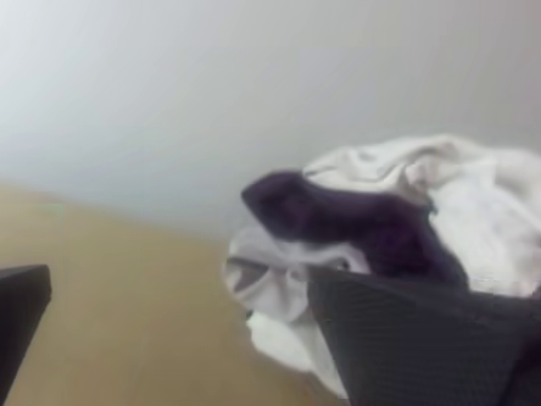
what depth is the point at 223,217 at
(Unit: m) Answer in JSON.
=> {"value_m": 0.694}
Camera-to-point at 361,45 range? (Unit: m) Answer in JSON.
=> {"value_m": 0.608}
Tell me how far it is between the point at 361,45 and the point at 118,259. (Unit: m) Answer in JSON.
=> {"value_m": 0.467}
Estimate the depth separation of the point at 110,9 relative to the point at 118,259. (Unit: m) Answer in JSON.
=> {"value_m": 0.148}
